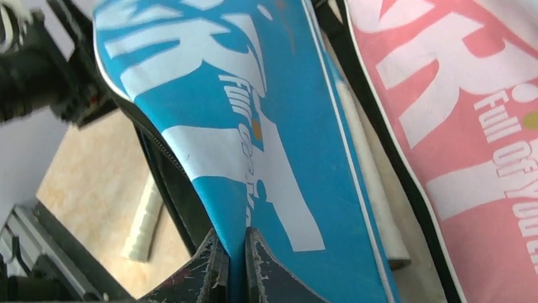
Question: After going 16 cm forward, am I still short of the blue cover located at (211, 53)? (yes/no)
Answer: No.

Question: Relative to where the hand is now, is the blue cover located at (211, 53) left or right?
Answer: Left.

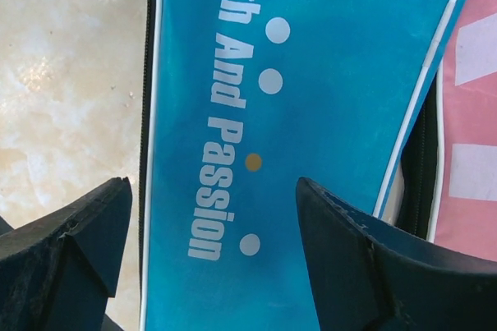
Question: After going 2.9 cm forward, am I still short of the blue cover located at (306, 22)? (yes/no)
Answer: Yes.

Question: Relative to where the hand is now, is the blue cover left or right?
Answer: Right.

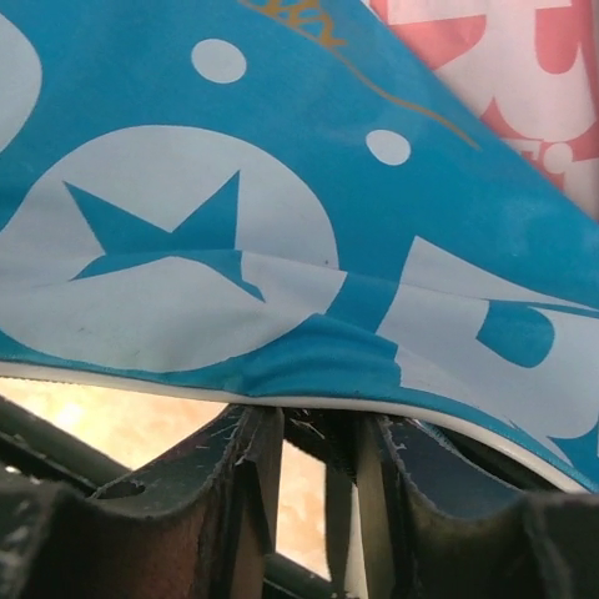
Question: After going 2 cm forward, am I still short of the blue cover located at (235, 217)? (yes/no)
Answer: Yes.

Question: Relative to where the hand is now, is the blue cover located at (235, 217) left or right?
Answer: Left.

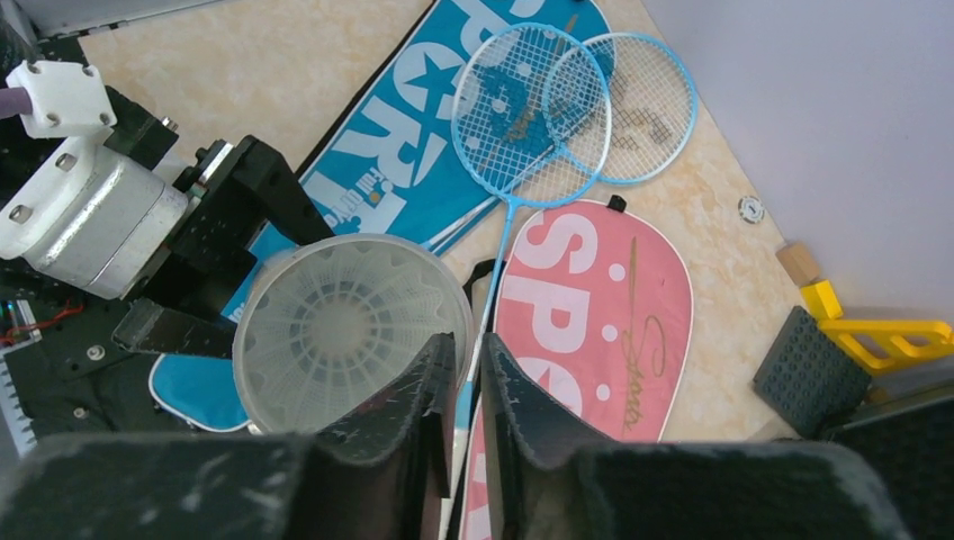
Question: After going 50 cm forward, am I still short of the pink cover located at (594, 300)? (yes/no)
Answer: No.

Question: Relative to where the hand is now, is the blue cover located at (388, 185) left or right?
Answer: Left.

